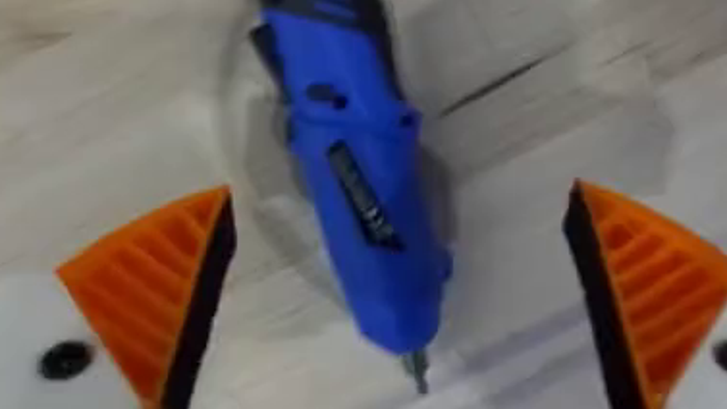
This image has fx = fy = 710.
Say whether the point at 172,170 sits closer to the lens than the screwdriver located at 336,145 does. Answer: no
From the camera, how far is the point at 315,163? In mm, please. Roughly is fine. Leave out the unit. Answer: 289
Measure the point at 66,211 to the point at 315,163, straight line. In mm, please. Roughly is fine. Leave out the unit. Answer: 127
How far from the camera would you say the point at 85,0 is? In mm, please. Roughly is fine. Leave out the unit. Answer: 315
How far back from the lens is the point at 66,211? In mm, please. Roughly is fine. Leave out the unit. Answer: 332
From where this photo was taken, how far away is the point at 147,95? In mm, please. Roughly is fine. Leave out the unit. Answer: 322
